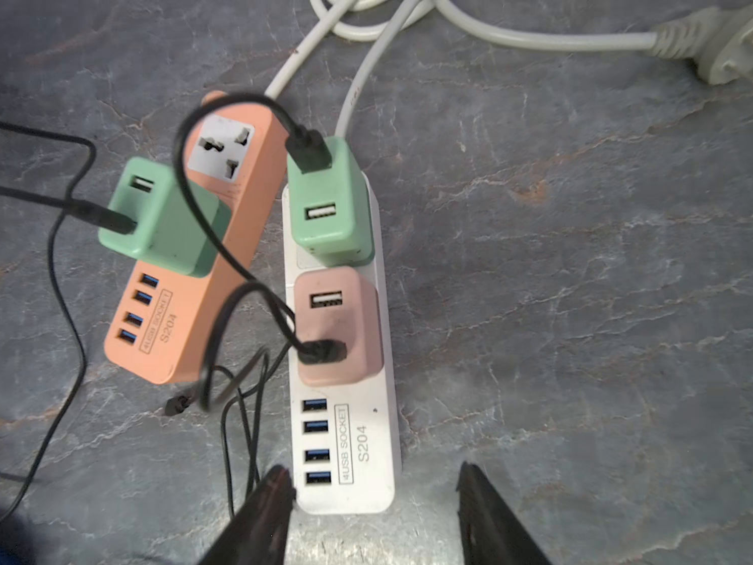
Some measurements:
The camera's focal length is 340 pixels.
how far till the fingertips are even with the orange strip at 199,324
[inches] Estimated 3.9 in.
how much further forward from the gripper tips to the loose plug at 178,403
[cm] Around 8.8 cm to go.
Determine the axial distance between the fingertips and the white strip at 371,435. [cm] About 5.1 cm along the axis.
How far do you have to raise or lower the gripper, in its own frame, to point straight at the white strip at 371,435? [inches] It's 1.5 in down.
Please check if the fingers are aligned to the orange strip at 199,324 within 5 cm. No
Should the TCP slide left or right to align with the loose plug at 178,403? It's left for the loose plug at 178,403.
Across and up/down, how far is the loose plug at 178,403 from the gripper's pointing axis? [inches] Move 4.5 in left and 2.2 in down.
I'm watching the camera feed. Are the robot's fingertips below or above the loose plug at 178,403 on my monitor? The robot's fingertips appear below the loose plug at 178,403 in the photo.
